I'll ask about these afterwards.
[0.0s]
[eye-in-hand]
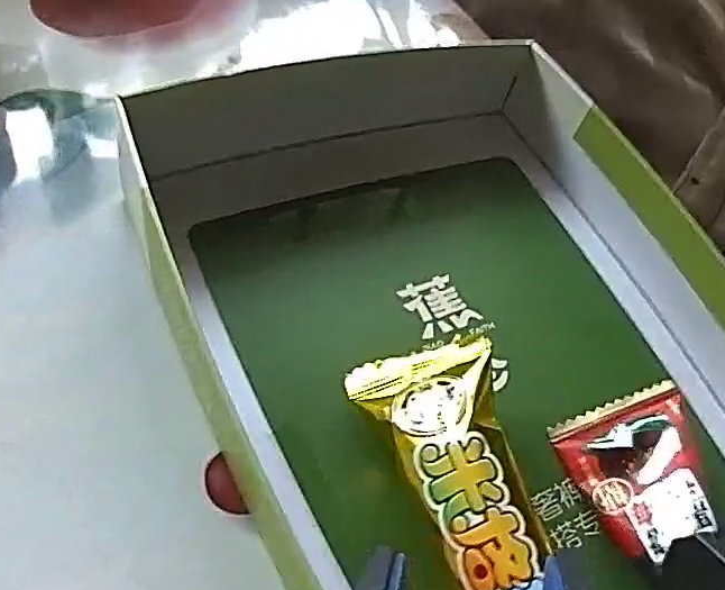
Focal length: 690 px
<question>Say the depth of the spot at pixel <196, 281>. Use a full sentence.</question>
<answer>In camera coordinates, the spot at pixel <196, 281> has a depth of 18.8 centimetres.</answer>
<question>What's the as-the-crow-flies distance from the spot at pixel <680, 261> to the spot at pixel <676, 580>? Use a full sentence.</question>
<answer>As the crow flies, the spot at pixel <680, 261> to the spot at pixel <676, 580> is 10.3 centimetres.</answer>
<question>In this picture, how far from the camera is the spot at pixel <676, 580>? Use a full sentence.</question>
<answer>Judging by eye, the spot at pixel <676, 580> is 13.8 centimetres from the camera.</answer>
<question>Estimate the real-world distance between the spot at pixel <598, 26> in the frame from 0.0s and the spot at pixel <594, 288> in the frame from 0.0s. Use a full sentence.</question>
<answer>The spot at pixel <594, 288> in the frame from 0.0s lies at a distance from the spot at pixel <598, 26> in the frame from 0.0s of about 36.6 centimetres.</answer>
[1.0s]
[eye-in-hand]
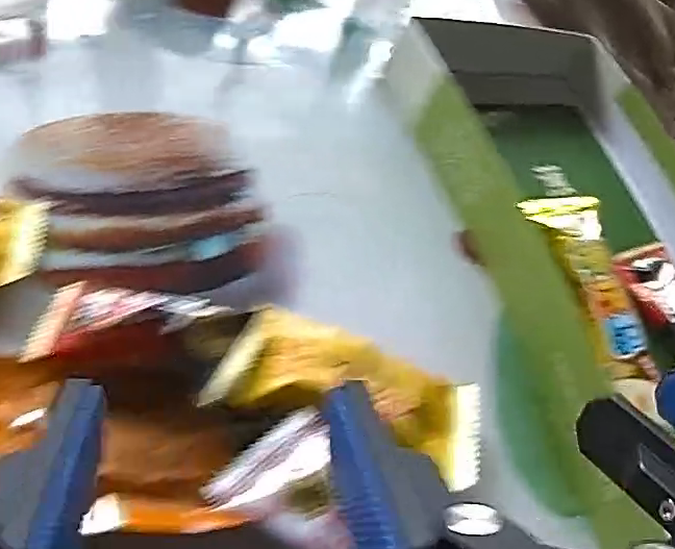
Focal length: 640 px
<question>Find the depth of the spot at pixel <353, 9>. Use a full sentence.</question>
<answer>Measured from the camera, the spot at pixel <353, 9> is 33.1 centimetres away.</answer>
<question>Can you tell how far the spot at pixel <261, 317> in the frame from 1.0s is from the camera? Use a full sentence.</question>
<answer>The distance between the lens and the spot at pixel <261, 317> in the frame from 1.0s is 19.1 centimetres.</answer>
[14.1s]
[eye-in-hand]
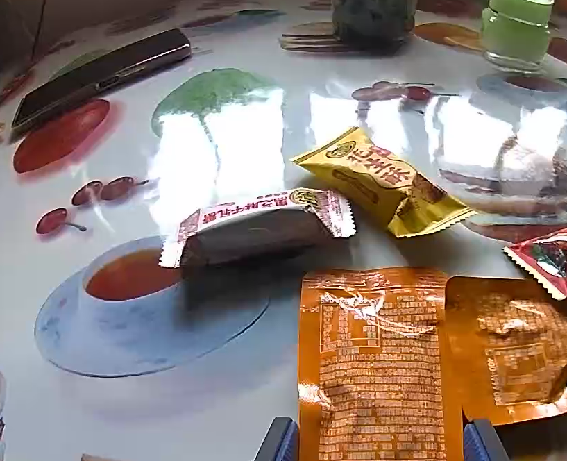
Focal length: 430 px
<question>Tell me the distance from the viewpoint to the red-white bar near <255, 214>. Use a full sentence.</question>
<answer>The camera sees the red-white bar near <255, 214> at a depth of 16.1 centimetres.</answer>
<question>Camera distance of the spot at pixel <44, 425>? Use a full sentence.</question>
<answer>From the lens, the spot at pixel <44, 425> is about 13.5 centimetres away.</answer>
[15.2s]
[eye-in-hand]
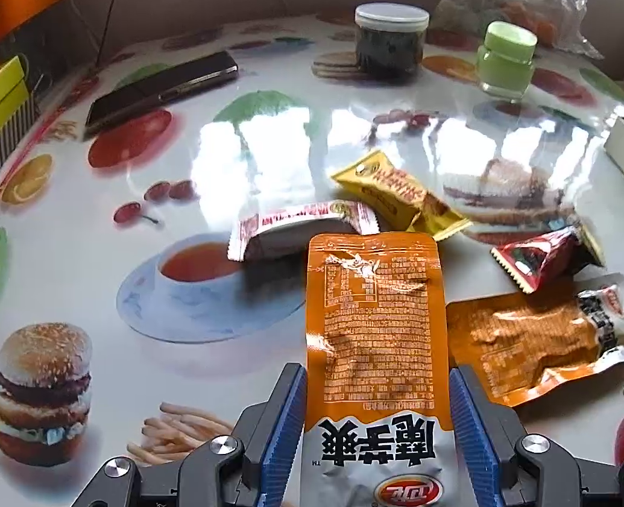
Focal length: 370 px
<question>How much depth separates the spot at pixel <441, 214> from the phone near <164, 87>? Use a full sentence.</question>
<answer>The front-to-back separation from the spot at pixel <441, 214> back to the phone near <164, 87> is 13.4 centimetres.</answer>
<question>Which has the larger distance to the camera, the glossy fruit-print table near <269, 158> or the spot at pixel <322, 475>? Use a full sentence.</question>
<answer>Between the glossy fruit-print table near <269, 158> and the spot at pixel <322, 475>, the more distant from the lens is the glossy fruit-print table near <269, 158>.</answer>
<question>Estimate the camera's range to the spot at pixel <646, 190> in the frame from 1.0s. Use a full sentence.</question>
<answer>Along the camera's viewing axis, the spot at pixel <646, 190> in the frame from 1.0s is 33.4 centimetres out.</answer>
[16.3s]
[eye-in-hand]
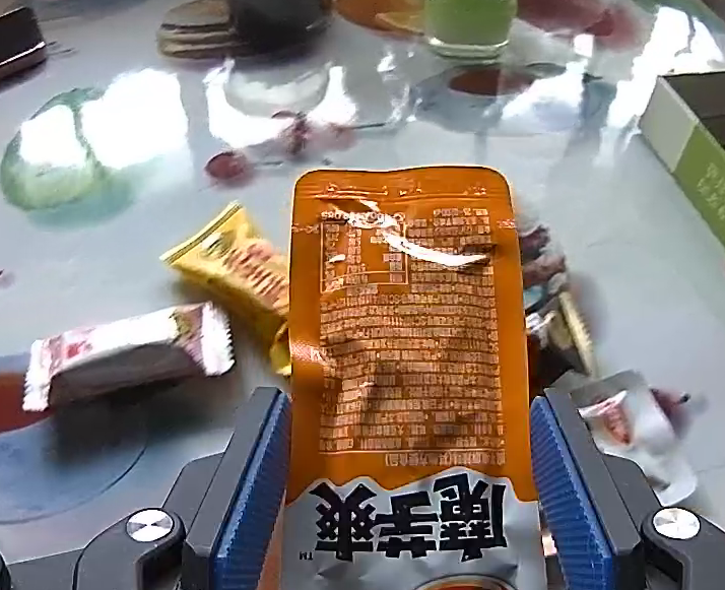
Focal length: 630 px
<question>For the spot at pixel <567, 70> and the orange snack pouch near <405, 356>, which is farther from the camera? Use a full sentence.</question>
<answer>Of the spot at pixel <567, 70> and the orange snack pouch near <405, 356>, the more remote from the camera is the spot at pixel <567, 70>.</answer>
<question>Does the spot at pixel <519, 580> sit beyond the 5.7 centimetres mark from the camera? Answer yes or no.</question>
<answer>Yes</answer>
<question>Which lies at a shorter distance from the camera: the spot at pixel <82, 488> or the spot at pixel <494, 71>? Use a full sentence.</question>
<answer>Of the spot at pixel <82, 488> and the spot at pixel <494, 71>, the shallower in depth is the spot at pixel <82, 488>.</answer>
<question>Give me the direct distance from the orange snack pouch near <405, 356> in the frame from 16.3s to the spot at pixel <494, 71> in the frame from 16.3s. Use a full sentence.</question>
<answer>Measured in 3D, the distance from the orange snack pouch near <405, 356> in the frame from 16.3s to the spot at pixel <494, 71> in the frame from 16.3s is 25.5 centimetres.</answer>
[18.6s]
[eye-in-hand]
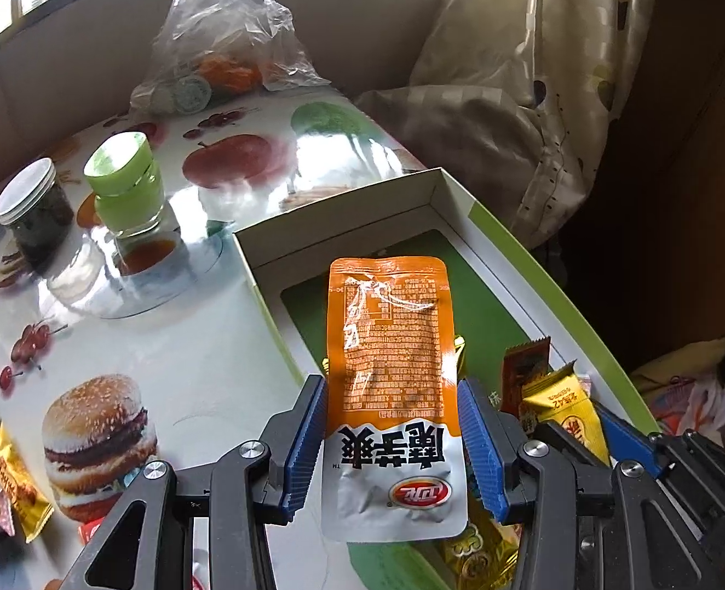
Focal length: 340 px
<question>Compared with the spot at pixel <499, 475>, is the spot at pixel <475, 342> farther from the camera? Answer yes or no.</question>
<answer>Yes</answer>
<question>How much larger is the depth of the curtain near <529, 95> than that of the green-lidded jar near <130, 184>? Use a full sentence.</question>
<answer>The curtain near <529, 95> sits deeper in the scene than the green-lidded jar near <130, 184>, by 24.3 centimetres.</answer>
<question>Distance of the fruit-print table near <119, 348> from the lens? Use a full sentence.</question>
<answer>The fruit-print table near <119, 348> has a depth from the camera of 16.3 centimetres.</answer>
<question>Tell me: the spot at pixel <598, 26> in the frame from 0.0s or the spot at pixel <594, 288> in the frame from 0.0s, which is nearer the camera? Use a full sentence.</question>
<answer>Looking at the spot at pixel <598, 26> in the frame from 0.0s and the spot at pixel <594, 288> in the frame from 0.0s, the camera sits closer to the spot at pixel <594, 288> in the frame from 0.0s.</answer>
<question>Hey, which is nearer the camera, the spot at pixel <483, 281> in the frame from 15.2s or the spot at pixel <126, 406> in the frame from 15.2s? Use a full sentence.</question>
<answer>The nearer to the camera, of the spot at pixel <483, 281> in the frame from 15.2s and the spot at pixel <126, 406> in the frame from 15.2s, is the spot at pixel <126, 406> in the frame from 15.2s.</answer>
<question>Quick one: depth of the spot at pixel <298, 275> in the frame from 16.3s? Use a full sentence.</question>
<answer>The spot at pixel <298, 275> in the frame from 16.3s has a depth from the camera of 14.0 centimetres.</answer>
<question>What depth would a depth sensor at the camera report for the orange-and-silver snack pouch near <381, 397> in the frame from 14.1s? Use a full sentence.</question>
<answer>The orange-and-silver snack pouch near <381, 397> in the frame from 14.1s has a depth from the camera of 11.7 centimetres.</answer>
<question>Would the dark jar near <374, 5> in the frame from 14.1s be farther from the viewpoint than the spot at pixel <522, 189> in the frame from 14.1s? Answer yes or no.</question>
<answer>Yes</answer>
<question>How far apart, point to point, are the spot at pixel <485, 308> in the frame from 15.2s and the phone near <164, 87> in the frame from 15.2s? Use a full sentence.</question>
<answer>The distance of the spot at pixel <485, 308> in the frame from 15.2s from the phone near <164, 87> in the frame from 15.2s is about 33.8 centimetres.</answer>
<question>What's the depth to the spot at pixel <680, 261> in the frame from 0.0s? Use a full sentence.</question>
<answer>The spot at pixel <680, 261> in the frame from 0.0s is at a depth of 20.0 centimetres.</answer>
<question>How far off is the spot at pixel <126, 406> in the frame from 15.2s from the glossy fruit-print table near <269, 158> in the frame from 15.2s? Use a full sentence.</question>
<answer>distance from the glossy fruit-print table near <269, 158> in the frame from 15.2s to the spot at pixel <126, 406> in the frame from 15.2s is roughly 17.4 centimetres</answer>
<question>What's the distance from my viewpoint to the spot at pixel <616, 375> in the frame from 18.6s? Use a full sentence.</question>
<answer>The range from the camera to the spot at pixel <616, 375> in the frame from 18.6s is 14.9 centimetres.</answer>
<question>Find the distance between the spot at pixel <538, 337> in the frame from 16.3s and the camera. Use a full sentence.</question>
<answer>The spot at pixel <538, 337> in the frame from 16.3s has a depth from the camera of 20.0 centimetres.</answer>
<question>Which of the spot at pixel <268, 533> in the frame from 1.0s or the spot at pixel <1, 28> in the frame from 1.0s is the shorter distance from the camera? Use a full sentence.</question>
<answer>When the spot at pixel <268, 533> in the frame from 1.0s and the spot at pixel <1, 28> in the frame from 1.0s are compared by distance to the camera, the closer is the spot at pixel <268, 533> in the frame from 1.0s.</answer>
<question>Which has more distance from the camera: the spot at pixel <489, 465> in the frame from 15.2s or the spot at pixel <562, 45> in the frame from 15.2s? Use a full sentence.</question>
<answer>In terms of distance to the camera, between the spot at pixel <562, 45> in the frame from 15.2s and the spot at pixel <489, 465> in the frame from 15.2s the larger belongs to the spot at pixel <562, 45> in the frame from 15.2s.</answer>
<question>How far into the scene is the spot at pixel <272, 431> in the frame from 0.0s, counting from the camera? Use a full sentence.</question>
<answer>The camera is separated from the spot at pixel <272, 431> in the frame from 0.0s by 16.7 centimetres.</answer>
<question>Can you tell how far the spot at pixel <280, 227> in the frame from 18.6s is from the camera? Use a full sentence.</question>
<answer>From where the picture was taken, the spot at pixel <280, 227> in the frame from 18.6s is about 18.4 centimetres away.</answer>
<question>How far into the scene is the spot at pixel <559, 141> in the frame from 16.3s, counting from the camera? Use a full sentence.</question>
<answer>The spot at pixel <559, 141> in the frame from 16.3s lies at roughly 29.8 centimetres from the camera.</answer>
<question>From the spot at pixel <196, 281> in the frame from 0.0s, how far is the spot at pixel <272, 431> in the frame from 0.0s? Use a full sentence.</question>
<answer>A string stretched from the spot at pixel <196, 281> in the frame from 0.0s to the spot at pixel <272, 431> in the frame from 0.0s would measure 4.9 centimetres.</answer>
